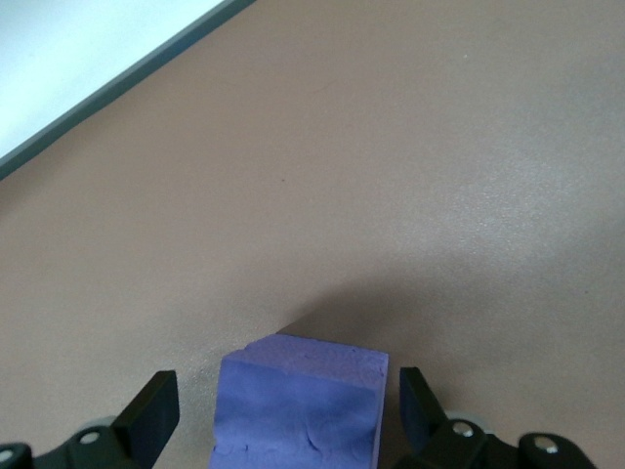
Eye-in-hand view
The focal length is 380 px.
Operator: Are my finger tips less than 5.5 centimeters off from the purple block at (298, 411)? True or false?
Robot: True
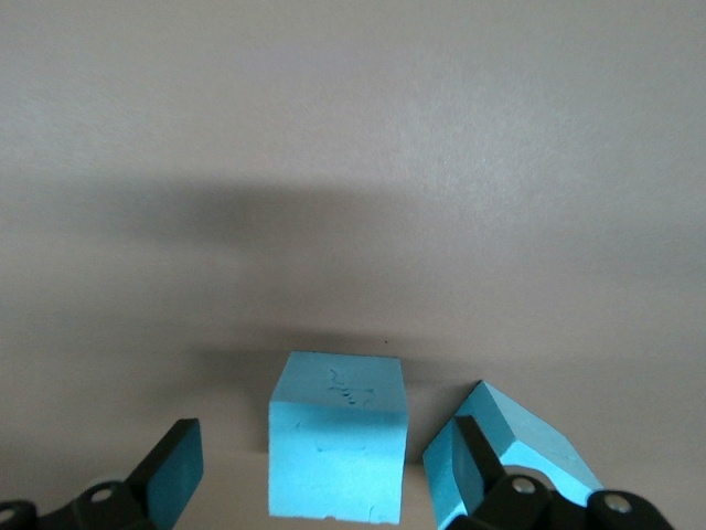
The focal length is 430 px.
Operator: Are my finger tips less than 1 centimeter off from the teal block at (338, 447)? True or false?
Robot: False
